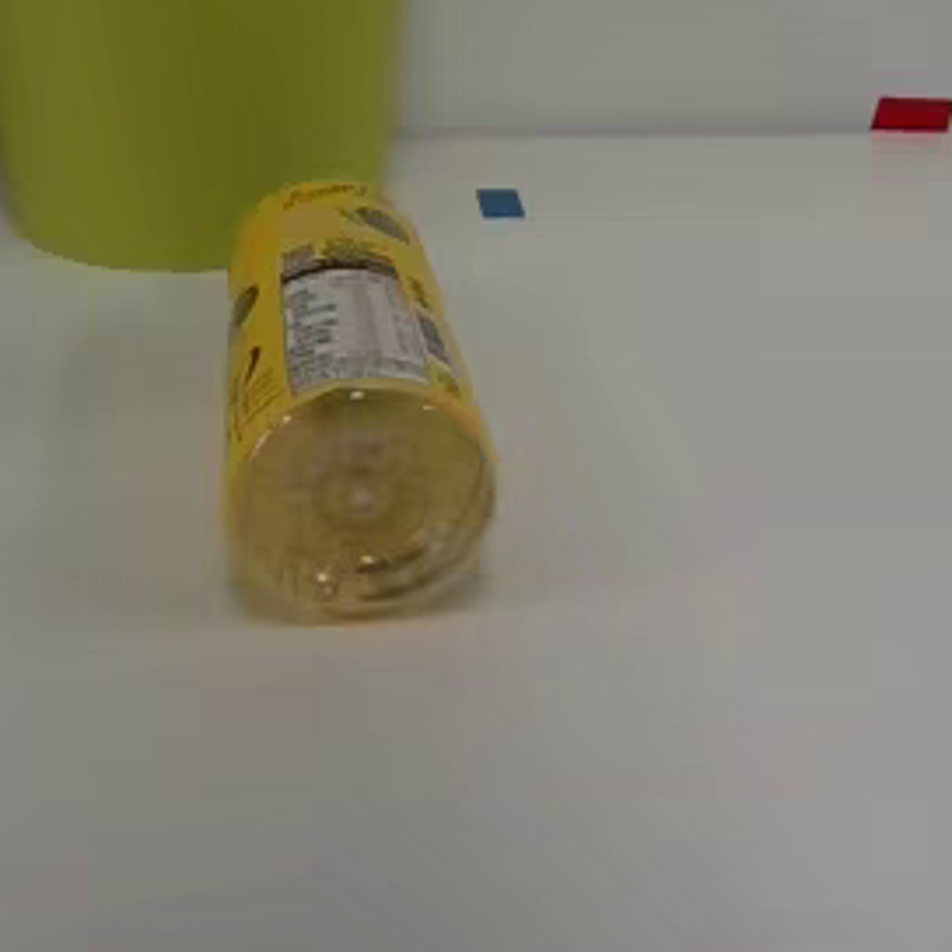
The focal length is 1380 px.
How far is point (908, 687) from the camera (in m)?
0.319
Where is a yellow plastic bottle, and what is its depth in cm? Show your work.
Position in the image: (358, 439)
Edge pixels: (229, 400), (474, 400)
Apparent size = 474 - 229 = 245 px
True size ~ 5.8 cm
Depth = focal length * true size / apparent size = 1380 * 5.8 / 245 = 32.7 cm
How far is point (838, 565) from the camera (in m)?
0.364
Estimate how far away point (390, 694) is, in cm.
31.0
